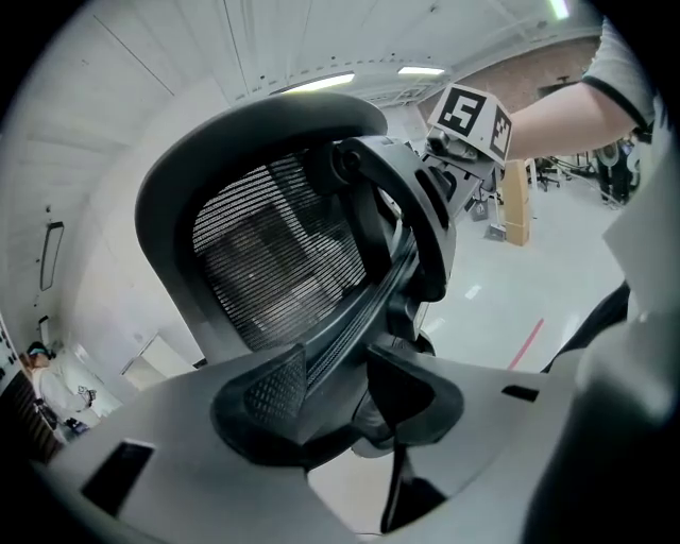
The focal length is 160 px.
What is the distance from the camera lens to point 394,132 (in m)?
3.851
